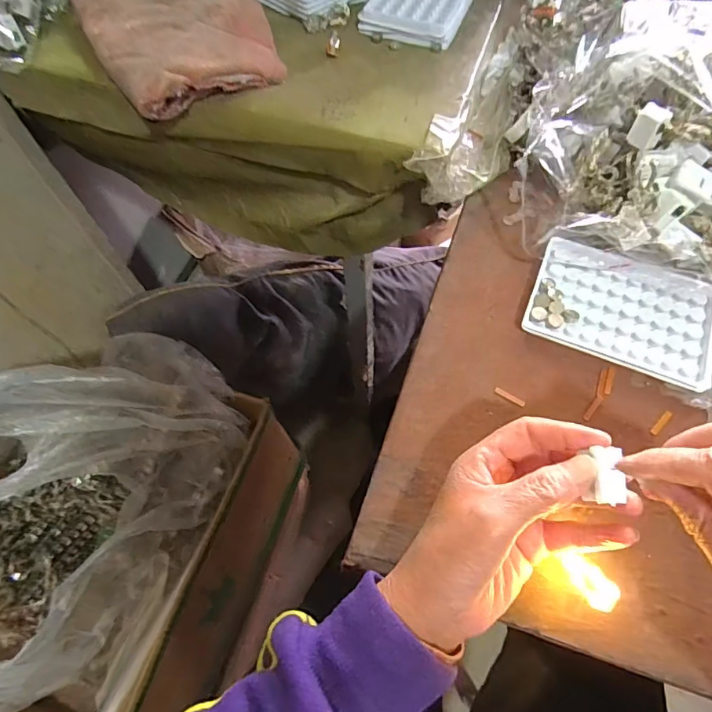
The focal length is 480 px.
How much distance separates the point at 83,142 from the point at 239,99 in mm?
221

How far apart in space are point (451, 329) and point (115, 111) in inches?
15.07

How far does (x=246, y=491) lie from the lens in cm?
57.7

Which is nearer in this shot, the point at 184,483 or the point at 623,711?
the point at 623,711

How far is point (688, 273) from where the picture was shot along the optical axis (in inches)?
14.21

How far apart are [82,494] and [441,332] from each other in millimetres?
463

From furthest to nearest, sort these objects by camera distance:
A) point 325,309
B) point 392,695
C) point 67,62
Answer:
point 325,309, point 67,62, point 392,695

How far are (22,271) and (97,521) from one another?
0.972ft

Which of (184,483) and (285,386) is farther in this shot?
(285,386)

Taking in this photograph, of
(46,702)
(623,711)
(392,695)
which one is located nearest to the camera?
(392,695)

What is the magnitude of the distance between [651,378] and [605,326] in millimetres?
47

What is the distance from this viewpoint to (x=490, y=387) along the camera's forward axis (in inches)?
13.09

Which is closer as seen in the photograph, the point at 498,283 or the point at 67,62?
the point at 498,283

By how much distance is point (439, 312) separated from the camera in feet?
1.18

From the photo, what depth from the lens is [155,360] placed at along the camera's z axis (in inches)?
21.68

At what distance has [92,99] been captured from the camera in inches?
18.01

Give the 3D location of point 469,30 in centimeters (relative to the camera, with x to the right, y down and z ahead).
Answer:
(11.5, -33.0, 47.9)

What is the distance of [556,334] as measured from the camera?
1.132 feet

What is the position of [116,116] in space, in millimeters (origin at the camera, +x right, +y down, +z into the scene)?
(-228, -229, 468)

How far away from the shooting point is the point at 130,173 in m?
0.56

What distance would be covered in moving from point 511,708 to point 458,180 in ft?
1.58

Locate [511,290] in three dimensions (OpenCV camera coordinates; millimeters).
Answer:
(121, -51, 369)

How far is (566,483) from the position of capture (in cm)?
22.7
